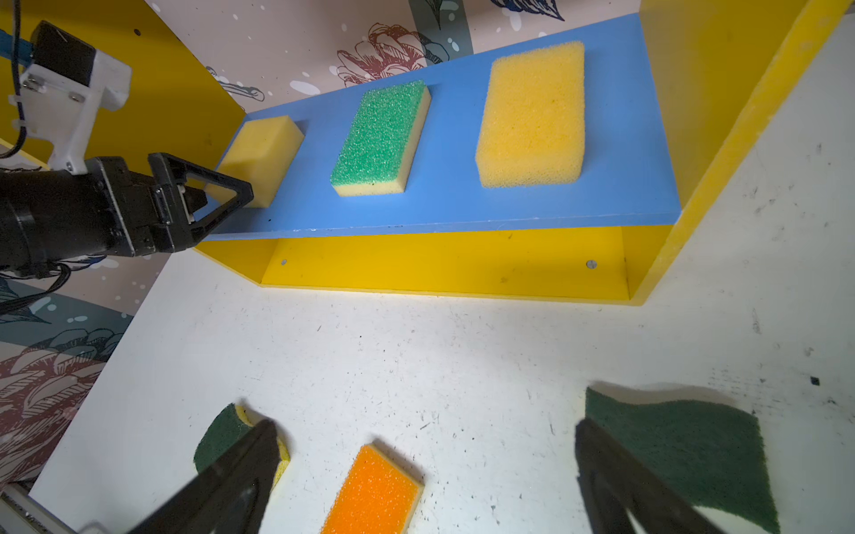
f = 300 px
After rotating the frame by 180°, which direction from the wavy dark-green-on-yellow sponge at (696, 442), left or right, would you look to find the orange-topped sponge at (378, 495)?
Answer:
right
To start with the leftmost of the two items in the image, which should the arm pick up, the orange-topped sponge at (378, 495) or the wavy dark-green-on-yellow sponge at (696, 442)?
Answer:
the orange-topped sponge
